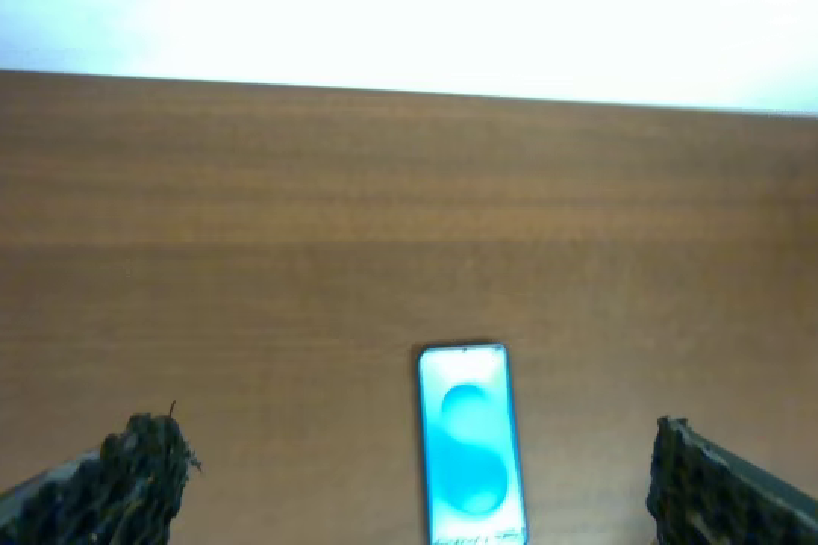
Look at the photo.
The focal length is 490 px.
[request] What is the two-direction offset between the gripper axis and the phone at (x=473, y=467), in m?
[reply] The alignment correction needed for the phone at (x=473, y=467) in the gripper's own frame is 0.036m to the right and 0.231m down.
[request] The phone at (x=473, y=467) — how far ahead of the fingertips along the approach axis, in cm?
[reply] In the gripper's forward direction, the gap from the tips to the phone at (x=473, y=467) measures 20.6cm.
